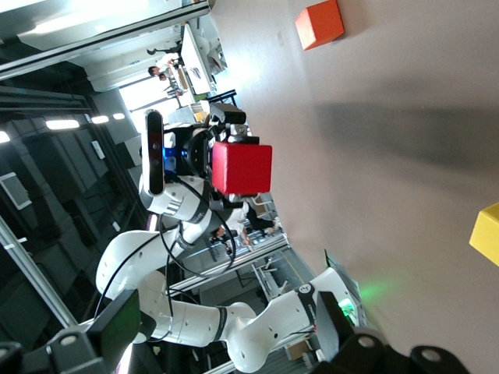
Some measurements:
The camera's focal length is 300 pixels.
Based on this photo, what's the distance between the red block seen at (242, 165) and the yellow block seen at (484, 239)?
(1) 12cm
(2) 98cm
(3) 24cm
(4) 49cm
3
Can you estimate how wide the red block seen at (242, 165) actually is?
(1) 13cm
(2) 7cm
2
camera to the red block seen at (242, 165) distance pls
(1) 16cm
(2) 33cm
2
